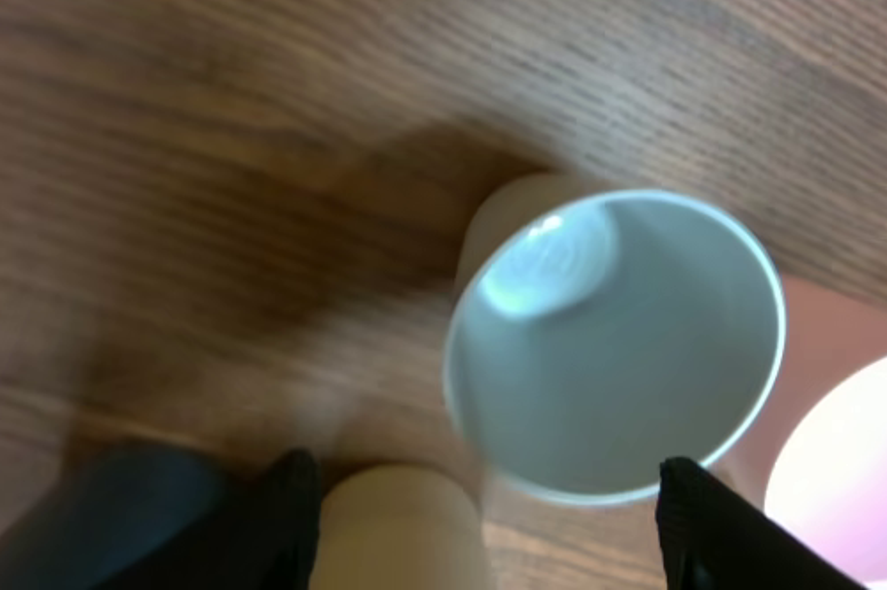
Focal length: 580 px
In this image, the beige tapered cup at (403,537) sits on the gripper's left.
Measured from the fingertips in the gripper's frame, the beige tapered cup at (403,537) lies 2.9 cm left, 9.2 cm down and 6.3 cm forward.
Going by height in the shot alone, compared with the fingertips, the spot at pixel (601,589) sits lower.
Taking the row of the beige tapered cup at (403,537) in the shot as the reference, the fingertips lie above it.
